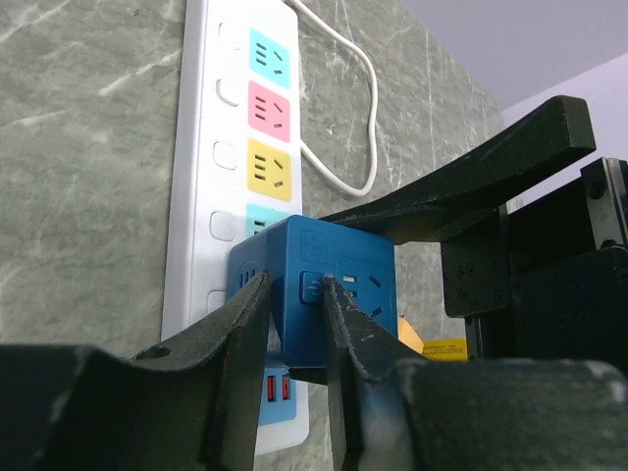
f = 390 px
A scan reads the image's pixels row by row starting from the bottom. Which does it reach first, the blue cube plug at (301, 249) or the white power strip?
=> the blue cube plug
In a depth map from this camera where larger values mean farther, would the blue cube plug have a smaller value than the white power strip?
=> yes
Would a camera move just long enough to touch the white power strip be too short to touch the blue cube plug?
=> no
